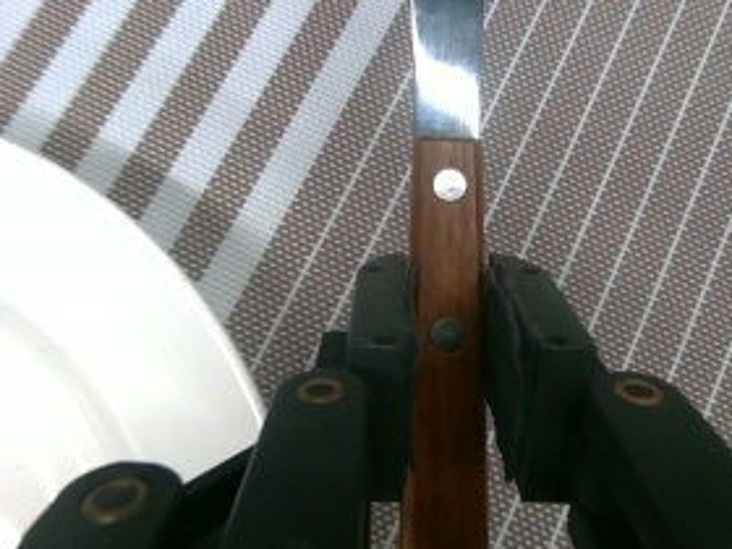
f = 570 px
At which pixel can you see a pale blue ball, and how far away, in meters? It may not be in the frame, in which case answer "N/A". N/A
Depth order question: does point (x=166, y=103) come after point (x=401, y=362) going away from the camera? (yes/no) yes
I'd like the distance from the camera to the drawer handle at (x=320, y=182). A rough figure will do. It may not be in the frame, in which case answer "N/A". N/A
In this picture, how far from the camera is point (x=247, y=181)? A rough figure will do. 0.16m
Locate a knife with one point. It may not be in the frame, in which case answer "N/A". (x=445, y=301)
